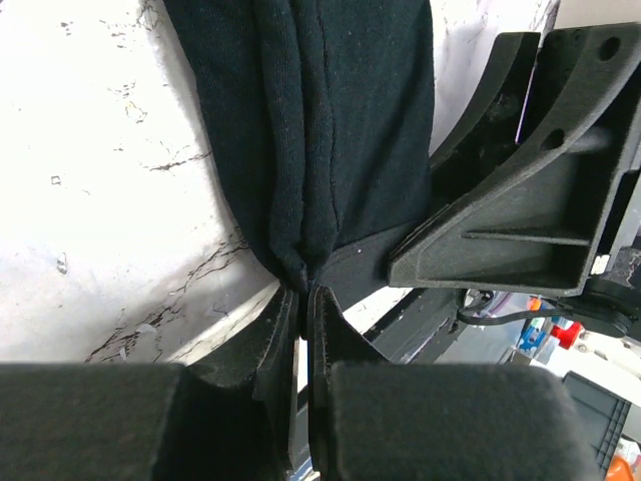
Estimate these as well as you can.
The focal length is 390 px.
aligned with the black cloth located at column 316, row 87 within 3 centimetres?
No
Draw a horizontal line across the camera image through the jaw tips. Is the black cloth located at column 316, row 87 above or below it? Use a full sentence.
The black cloth located at column 316, row 87 appears above the jaw tips in the camera image.
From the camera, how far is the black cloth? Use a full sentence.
The distance from the camera to the black cloth is 10.5 centimetres.
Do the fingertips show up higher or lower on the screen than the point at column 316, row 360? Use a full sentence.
The fingertips are higher in the 2D image.
